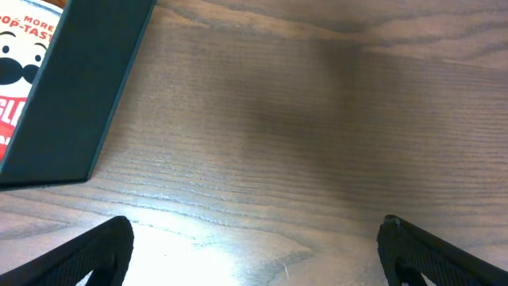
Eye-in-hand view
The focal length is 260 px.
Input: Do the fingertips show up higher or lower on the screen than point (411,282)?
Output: Higher
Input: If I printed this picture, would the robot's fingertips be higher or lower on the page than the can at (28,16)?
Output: Lower
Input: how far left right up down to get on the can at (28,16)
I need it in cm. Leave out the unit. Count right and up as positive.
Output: [-12.9, 7.6]
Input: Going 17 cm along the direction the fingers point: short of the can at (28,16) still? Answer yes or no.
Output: No
